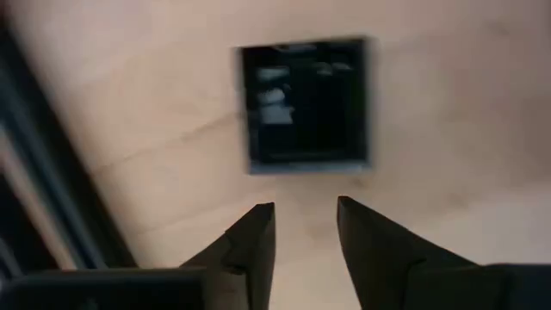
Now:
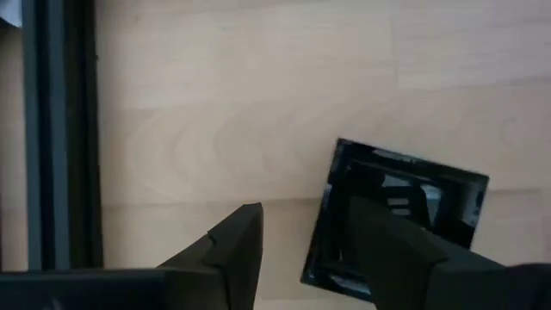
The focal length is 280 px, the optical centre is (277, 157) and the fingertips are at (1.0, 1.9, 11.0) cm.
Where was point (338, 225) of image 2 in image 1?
[262, 122]
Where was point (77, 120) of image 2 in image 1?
[38, 109]
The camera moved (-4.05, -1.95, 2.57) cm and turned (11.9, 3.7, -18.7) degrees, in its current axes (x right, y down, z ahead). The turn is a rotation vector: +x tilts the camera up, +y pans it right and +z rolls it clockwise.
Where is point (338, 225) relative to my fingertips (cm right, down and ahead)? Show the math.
Same point in image 1: (262, 122)
Lens distortion: small
Without the rotation = (262, 122) rotated by (-11.9, -3.7, 18.7) degrees = (247, 173)
Shift in x = 247 - 338 = -91 px
Pixels from centre = 247 - 277 = -30 px
Depth = (focal length * move right - pixels from centre * move ahead) / shift = (280 * (-4.05) - (-30) * 2.57) / (-91) = (-1134 - (-77.1)) / (-91) = -1056.9 / (-91) = 11.6 cm
Right of the camera = (x - centre x) * depth / focal length = (338 - 277) * 11.6 / 280 = 2.5 cm
Down from the camera = (y - centre y) * depth / focal length = (225 - 157) * 11.6 / 280 = 2.8 cm
From the fingertips = (right, down, depth) - fingertips = (2.5, 2.8, 11.6) - (1.0, 1.9, 11.0) = (1.5, 0.9, 0.6) cm
If I closed now, would that point be between the fingertips? maybe
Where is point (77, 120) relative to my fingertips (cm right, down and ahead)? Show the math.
Same point in image 1: (38, 109)
Lens distortion: small
Without the rotation = (38, 109) rotated by (-11.9, -3.7, 18.7) degrees = (36, 88)
Shift in x = 36 - 77 = -41 px
Pixels from centre = 36 - 277 = -241 px
Depth = (focal length * move right - pixels from centre * move ahead) / shift = (280 * (-4.05) - (-241) * 2.57) / (-41) = (-1134 - (-619.37)) / (-41) = -514.63 / (-41) = 12.6 cm
Right of the camera: about -9.2 cm
Down from the camera: about -1.7 cm
From the fingertips = (right, down, depth) - fingertips = (-9.2, -1.7, 12.6) - (1.0, 1.9, 11.0) = (-10.2, -3.6, 1.6) cm
If I closed now, would that point be between the fingertips? no
